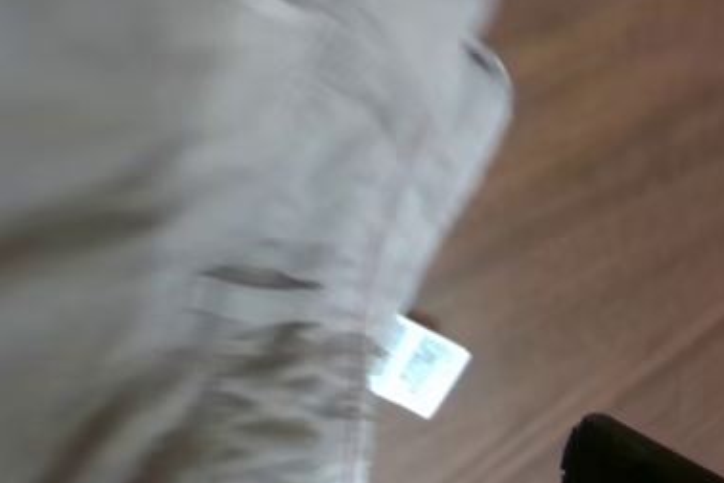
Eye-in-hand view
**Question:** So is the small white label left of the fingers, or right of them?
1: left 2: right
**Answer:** 2: right

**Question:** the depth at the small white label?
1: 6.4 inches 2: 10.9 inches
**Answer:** 2: 10.9 inches

